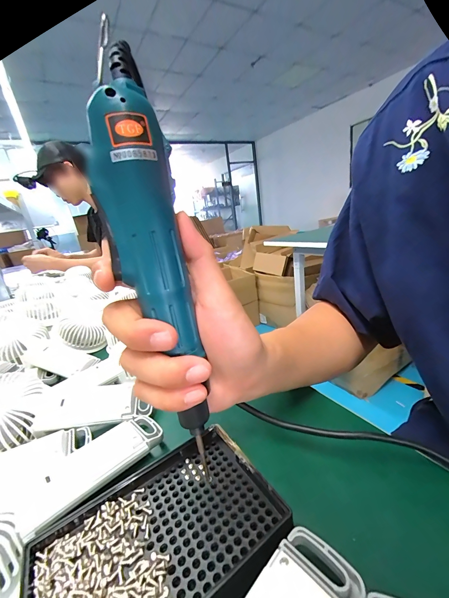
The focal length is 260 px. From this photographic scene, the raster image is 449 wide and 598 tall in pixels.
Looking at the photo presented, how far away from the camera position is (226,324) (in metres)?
0.16

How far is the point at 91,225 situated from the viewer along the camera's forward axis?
3.759ft

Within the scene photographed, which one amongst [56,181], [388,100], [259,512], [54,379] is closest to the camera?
[259,512]

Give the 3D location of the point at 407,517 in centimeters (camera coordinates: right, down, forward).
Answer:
(11.6, 13.8, 16.3)

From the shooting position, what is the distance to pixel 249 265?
7.154ft

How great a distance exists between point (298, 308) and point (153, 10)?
97.49 inches

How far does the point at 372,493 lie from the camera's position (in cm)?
17.9

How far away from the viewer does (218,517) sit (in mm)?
163

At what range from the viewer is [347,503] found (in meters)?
0.18

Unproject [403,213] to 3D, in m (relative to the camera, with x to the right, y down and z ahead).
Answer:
(0.157, -0.075, 0.226)

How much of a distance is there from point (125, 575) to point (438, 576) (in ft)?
0.54

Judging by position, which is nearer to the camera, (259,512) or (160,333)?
(160,333)

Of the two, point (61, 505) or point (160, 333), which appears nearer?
point (160, 333)

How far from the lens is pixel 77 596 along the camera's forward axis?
13.5 centimetres

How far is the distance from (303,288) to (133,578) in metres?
1.31

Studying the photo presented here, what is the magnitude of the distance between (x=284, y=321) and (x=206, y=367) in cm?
168.9

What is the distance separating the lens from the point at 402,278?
23.7 cm

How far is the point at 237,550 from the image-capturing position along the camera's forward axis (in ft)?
0.48

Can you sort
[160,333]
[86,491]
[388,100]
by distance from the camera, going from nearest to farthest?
[160,333], [86,491], [388,100]

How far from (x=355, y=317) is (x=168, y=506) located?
0.26 m

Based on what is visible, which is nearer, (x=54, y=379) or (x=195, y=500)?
(x=195, y=500)

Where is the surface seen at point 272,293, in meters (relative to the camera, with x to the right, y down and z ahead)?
(0.329, -0.038, 1.757)

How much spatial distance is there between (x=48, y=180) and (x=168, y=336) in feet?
3.62
